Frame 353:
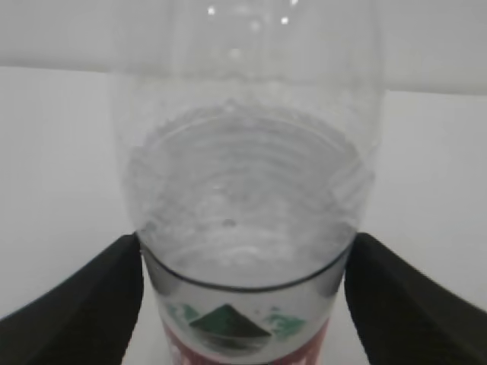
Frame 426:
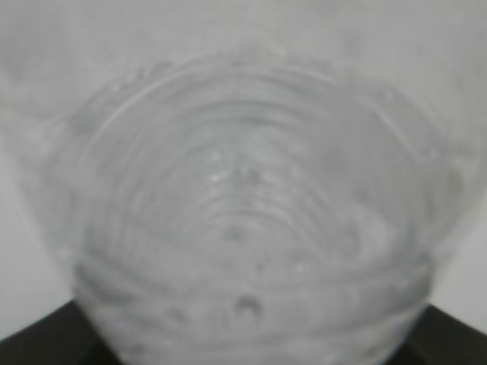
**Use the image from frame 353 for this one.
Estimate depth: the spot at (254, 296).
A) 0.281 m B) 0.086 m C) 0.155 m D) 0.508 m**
B

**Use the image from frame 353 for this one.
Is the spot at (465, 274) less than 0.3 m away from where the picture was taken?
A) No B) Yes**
B

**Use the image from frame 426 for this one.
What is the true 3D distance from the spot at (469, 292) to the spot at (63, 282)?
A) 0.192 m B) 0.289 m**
B

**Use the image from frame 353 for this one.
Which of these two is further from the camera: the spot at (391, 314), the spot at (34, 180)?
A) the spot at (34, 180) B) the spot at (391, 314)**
A

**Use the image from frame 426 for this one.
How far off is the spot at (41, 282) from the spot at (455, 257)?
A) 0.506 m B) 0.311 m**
B

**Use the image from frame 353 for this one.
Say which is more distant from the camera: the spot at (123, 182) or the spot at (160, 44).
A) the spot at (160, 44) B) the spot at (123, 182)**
A

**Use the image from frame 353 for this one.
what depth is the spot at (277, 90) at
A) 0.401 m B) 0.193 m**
A

